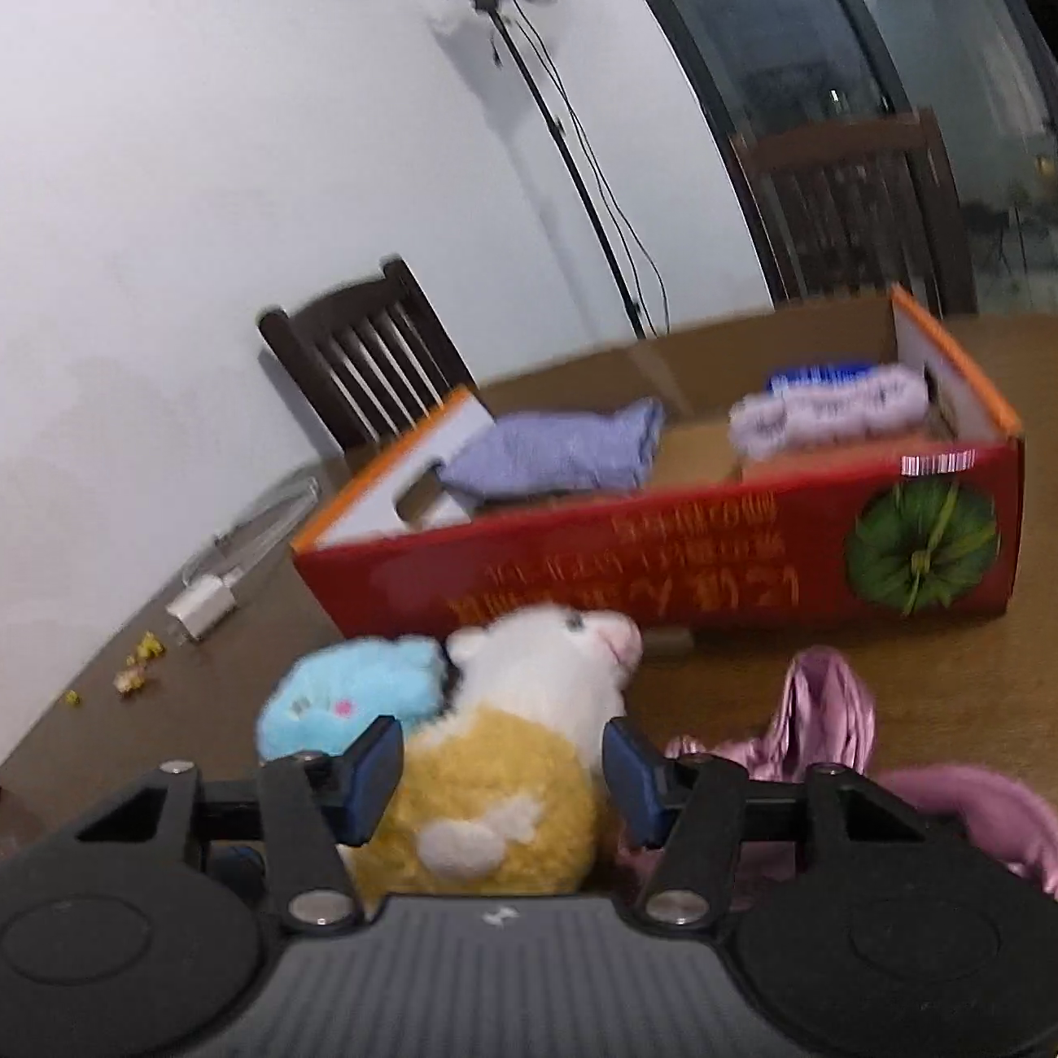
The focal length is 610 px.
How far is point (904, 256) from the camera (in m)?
0.896
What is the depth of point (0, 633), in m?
0.489
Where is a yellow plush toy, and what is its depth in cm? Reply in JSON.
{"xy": [493, 806], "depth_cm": 12.6}
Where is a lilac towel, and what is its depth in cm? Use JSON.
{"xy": [558, 456], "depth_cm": 36.6}
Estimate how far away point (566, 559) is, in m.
0.229
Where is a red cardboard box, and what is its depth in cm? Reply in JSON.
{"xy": [664, 587], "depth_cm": 21.9}
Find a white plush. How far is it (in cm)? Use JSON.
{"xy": [550, 660], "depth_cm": 16.2}
